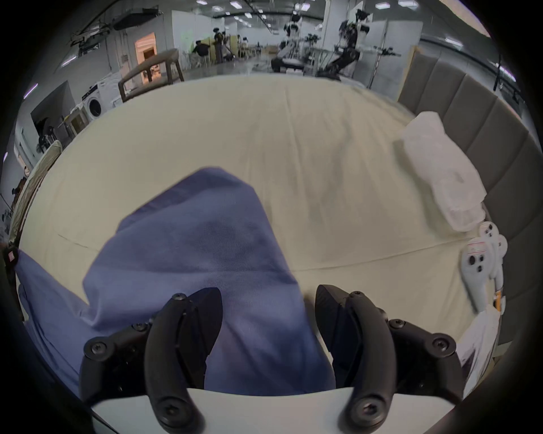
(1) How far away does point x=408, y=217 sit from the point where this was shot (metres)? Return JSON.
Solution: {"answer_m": 0.148}
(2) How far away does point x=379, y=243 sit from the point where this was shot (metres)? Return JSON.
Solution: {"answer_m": 0.130}
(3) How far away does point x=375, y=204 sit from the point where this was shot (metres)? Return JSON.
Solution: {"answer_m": 0.154}
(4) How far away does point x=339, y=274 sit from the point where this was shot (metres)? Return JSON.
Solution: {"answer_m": 0.115}
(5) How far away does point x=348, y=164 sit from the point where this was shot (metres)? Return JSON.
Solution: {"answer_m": 0.184}
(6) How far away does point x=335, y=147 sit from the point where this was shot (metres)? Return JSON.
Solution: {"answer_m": 0.202}
